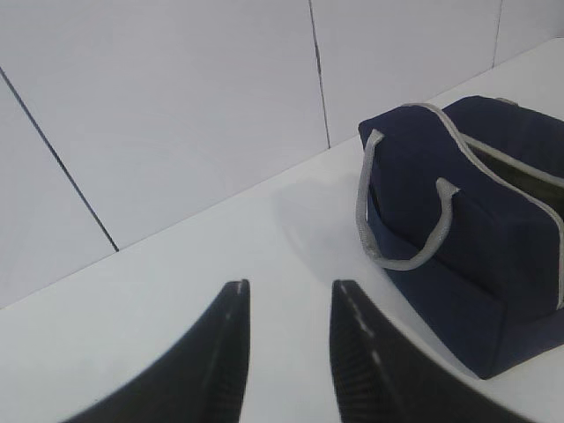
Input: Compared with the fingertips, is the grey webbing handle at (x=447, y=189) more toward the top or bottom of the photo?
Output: Top.
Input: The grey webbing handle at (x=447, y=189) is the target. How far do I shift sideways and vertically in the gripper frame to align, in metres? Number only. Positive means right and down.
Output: 0.131, 0.049
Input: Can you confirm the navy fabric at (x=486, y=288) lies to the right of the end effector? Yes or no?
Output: Yes.
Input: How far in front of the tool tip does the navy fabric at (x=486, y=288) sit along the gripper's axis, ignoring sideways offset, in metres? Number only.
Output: 0.206
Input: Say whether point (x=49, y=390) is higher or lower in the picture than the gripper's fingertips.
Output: Lower.
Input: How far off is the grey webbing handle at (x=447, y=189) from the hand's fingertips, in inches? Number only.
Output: 10.8
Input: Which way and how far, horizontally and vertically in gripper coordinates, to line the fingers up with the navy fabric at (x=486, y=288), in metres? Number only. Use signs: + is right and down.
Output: 0.163, 0.124
